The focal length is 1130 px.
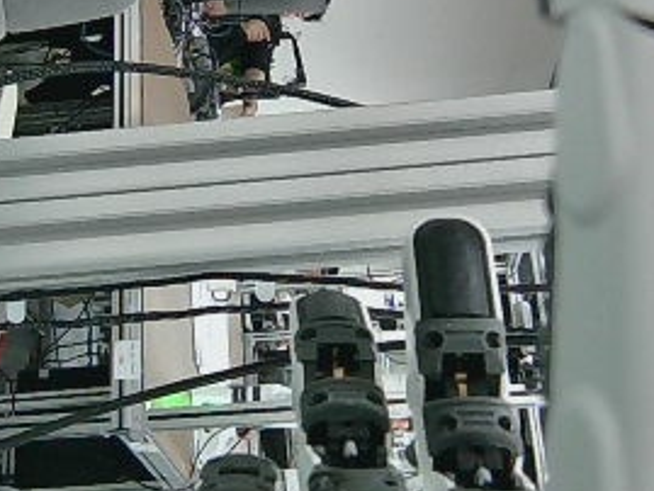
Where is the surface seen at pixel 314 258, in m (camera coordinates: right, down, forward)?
(-0.005, 0.005, 0.465)

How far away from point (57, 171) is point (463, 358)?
28.1 cm

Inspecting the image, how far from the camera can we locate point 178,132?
474 mm

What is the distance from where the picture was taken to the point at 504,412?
235 millimetres

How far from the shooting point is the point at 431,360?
0.780 ft

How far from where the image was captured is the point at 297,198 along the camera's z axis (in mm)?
461

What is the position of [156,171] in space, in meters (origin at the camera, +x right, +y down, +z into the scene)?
(-0.071, -0.031, 0.467)

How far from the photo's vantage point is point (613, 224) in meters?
0.079

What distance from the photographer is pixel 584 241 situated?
8.1 centimetres

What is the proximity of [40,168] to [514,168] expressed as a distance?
198mm

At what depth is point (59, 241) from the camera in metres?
0.462

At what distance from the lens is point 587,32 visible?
83 mm

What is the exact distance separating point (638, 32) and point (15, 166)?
1.389 feet

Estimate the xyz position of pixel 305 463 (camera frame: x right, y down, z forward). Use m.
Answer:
(-0.005, 0.044, 0.227)

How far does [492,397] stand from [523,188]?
24.1cm

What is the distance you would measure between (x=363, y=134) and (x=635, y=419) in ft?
1.307

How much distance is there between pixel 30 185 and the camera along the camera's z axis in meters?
0.467

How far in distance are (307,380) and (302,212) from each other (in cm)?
23.8
